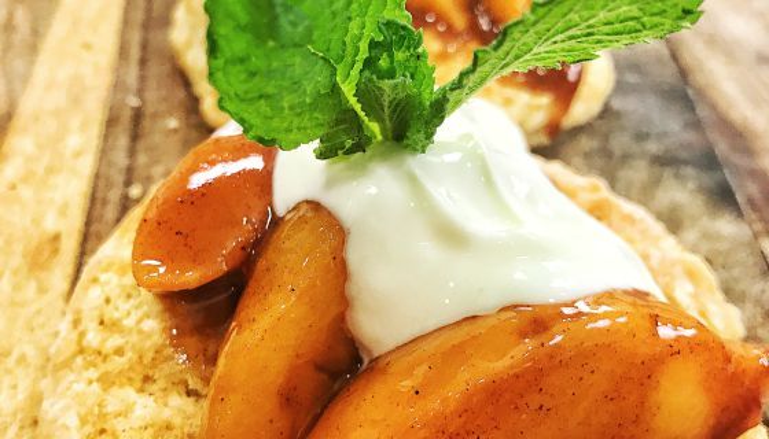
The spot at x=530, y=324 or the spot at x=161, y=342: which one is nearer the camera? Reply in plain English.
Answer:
Between the spot at x=530, y=324 and the spot at x=161, y=342, the lens is nearest to the spot at x=530, y=324.
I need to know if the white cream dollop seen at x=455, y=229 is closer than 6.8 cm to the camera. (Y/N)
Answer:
N
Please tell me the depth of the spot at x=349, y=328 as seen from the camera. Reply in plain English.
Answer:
From the viewpoint of this photo, the spot at x=349, y=328 is 15.9 cm away.
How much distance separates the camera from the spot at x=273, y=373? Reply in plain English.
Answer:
The spot at x=273, y=373 appears at a camera distance of 15.3 cm.
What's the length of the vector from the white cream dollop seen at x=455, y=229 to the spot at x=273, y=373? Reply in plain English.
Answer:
Taking depth into account, the white cream dollop seen at x=455, y=229 and the spot at x=273, y=373 are 2.7 cm apart.
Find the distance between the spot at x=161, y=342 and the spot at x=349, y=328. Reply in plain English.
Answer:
Measured in 3D, the distance from the spot at x=161, y=342 to the spot at x=349, y=328 is 3.1 cm.
